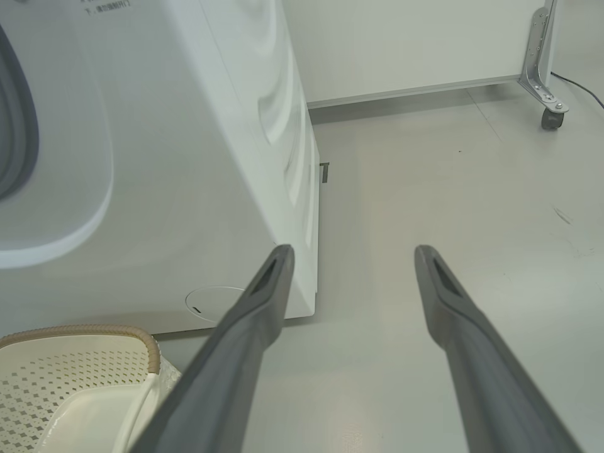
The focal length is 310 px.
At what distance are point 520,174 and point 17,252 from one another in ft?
2.540

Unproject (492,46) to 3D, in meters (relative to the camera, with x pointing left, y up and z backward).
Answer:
(-0.440, 0.419, -0.678)

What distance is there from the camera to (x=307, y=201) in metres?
0.507

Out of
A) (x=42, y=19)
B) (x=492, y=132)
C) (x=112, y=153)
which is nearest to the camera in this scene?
(x=42, y=19)

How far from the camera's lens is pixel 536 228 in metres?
0.465

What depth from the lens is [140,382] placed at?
1.364 feet

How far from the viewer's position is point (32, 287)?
383 mm

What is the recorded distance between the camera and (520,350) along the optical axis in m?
0.341

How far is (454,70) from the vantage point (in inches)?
28.38

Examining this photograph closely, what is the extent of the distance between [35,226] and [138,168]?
0.522 feet

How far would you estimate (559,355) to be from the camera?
0.324 meters

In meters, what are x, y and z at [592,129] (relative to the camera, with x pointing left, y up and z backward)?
(-0.640, 0.221, -0.602)

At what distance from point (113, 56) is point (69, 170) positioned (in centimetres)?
12.8

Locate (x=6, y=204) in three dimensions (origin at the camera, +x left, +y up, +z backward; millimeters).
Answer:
(285, 20, -322)

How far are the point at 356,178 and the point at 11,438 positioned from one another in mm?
678

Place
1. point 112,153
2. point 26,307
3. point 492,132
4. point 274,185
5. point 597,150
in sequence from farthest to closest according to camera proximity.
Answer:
point 492,132, point 597,150, point 26,307, point 274,185, point 112,153

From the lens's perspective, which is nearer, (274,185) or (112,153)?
(112,153)

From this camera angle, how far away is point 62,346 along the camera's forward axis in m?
0.390

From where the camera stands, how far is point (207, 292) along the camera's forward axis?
1.280 feet

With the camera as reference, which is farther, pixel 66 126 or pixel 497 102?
pixel 497 102

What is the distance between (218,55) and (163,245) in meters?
0.189

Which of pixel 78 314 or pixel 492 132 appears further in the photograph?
pixel 492 132

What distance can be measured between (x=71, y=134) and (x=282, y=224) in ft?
0.629
